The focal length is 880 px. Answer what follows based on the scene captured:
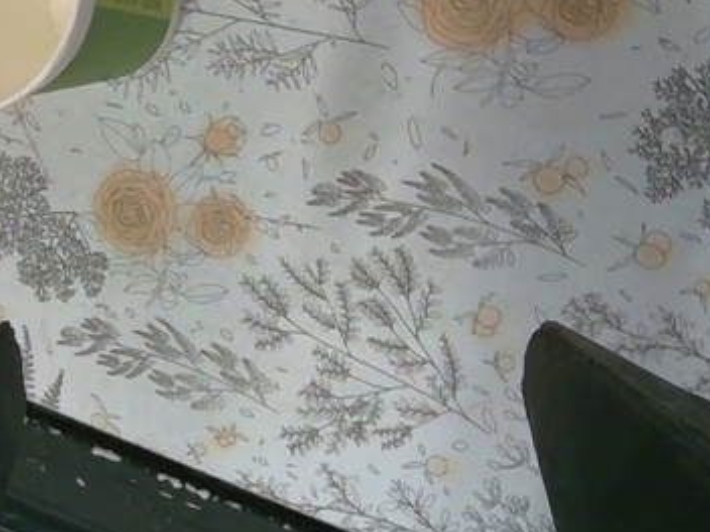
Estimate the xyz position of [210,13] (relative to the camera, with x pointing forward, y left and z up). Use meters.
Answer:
(0.361, 0.061, 0.107)

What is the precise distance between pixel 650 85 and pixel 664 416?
25.5 cm

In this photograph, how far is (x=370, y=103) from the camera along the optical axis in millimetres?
355

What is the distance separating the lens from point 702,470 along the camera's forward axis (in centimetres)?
9.1

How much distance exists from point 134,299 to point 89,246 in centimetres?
3.2

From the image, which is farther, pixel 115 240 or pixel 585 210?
pixel 115 240

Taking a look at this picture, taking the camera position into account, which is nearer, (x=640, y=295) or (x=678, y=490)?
(x=678, y=490)

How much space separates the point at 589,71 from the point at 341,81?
3.78 inches

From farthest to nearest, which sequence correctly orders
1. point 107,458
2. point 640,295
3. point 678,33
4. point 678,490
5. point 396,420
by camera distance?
point 107,458 → point 396,420 → point 640,295 → point 678,33 → point 678,490

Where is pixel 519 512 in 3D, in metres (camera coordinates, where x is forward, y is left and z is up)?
(0.376, -0.068, -0.103)

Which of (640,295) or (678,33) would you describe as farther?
(640,295)

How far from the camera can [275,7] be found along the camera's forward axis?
35.5 cm

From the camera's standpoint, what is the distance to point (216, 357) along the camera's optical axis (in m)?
0.392

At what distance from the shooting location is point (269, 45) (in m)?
0.359

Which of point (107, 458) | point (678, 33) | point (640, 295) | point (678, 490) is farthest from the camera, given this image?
point (107, 458)

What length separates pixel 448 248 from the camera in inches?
14.19

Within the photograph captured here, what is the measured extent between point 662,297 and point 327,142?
0.474ft

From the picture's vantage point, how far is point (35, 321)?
40.8cm

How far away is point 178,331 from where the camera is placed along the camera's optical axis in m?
0.393

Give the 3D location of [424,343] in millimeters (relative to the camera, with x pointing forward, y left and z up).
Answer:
(370, -28, -32)

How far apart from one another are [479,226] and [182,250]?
130mm

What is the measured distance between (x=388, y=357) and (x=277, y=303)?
2.09 inches

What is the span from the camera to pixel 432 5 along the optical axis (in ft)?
1.123
